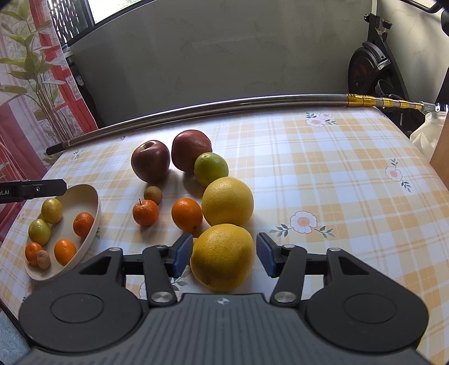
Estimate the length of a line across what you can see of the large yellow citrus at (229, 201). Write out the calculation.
True size ≈ 5.4 cm
Opposite edges: (201, 201), (253, 201)
Size in the image = 253 - 201 = 52 px
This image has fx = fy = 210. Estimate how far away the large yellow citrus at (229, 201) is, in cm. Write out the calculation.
Distance = focal length × true size / size in the image = 210 × 5.4 / 52 = 21.8 cm
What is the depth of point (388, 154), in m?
0.256
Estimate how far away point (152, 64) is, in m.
1.243
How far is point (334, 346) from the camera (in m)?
0.034
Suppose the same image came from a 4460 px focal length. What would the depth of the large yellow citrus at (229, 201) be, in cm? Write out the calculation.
Distance = focal length × true size / size in the image = 4460 × 5.4 / 52 = 463.2 cm
